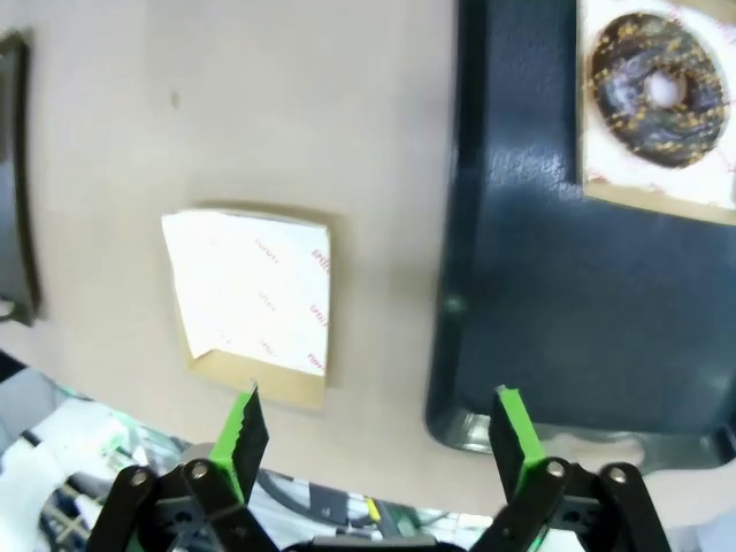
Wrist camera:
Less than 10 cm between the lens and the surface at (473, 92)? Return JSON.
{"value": false}
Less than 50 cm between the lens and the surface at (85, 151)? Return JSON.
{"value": true}
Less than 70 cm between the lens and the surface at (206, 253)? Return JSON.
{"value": true}
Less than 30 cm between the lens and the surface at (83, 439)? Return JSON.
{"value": false}
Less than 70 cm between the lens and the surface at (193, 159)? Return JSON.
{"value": true}
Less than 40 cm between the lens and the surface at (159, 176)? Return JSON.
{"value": true}
